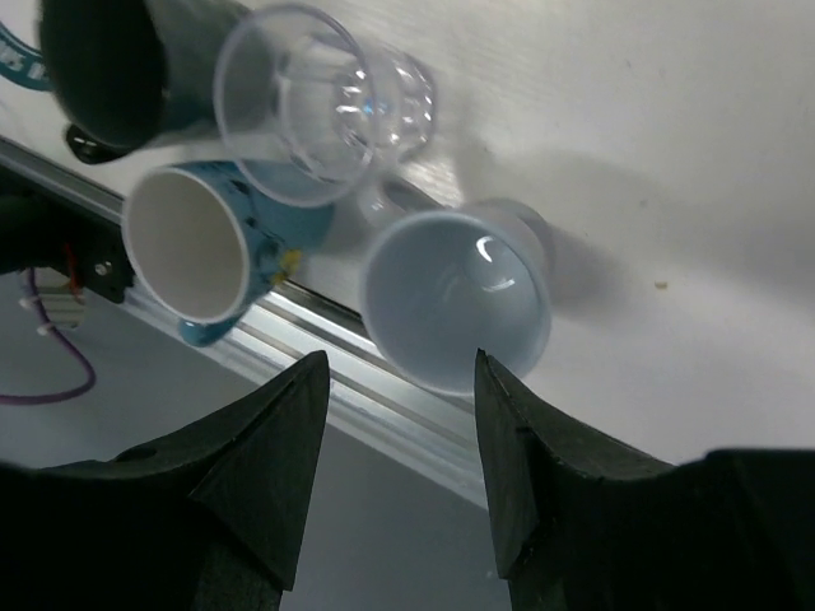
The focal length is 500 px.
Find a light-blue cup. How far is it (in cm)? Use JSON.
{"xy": [210, 245], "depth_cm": 28.8}
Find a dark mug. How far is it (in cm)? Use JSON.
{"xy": [129, 63], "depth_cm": 29.5}
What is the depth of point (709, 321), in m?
0.27
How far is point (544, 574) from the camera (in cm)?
7.2
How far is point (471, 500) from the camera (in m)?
0.37
